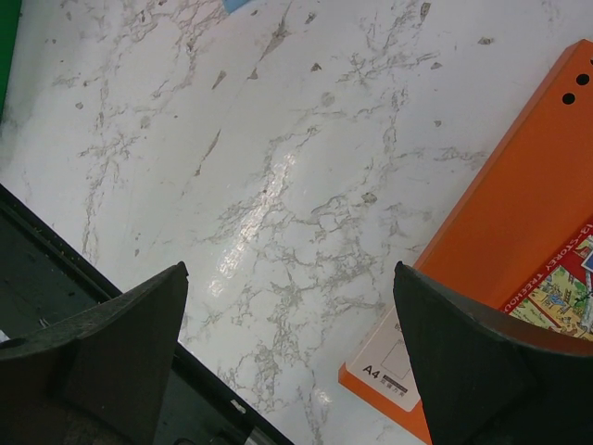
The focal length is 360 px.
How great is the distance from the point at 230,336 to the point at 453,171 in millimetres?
253

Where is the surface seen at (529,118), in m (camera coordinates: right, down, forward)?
(0.172, -0.077, 0.262)

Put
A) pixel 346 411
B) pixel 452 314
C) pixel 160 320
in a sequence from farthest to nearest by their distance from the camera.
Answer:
pixel 346 411
pixel 160 320
pixel 452 314

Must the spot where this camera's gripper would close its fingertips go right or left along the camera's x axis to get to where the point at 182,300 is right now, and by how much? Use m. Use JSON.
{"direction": "left", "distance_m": 0.042}

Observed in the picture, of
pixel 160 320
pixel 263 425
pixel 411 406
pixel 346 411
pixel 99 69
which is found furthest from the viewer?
pixel 99 69

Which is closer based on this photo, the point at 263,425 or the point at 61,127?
the point at 263,425

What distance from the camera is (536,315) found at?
0.834 ft

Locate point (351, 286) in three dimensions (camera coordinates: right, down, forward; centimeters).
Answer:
(5.0, 5.6, 32.0)

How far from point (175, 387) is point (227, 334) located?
0.275 ft

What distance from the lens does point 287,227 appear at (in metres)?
0.336

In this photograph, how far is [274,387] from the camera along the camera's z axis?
341mm

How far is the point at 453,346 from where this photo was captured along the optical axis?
9.4 cm

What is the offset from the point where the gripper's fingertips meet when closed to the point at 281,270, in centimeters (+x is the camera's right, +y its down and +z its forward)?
(-1.1, 2.3, 18.9)

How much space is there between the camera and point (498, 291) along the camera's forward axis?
0.270 meters

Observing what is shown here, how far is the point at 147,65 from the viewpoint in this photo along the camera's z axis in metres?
0.378

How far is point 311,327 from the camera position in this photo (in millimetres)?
330

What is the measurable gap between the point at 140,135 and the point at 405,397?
1.169 feet

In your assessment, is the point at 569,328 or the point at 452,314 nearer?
the point at 452,314

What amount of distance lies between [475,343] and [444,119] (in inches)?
10.09

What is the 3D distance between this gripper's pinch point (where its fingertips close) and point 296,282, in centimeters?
18.8

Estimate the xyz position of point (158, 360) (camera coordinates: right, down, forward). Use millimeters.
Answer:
(-44, 45, 117)

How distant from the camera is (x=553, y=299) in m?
0.250

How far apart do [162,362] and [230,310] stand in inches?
9.32

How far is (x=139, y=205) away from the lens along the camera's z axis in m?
0.383

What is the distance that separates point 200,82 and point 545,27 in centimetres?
30.0

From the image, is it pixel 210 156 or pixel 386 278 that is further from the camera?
pixel 210 156

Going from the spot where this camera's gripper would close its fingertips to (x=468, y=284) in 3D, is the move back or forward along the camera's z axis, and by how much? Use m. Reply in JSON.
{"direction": "forward", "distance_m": 0.126}
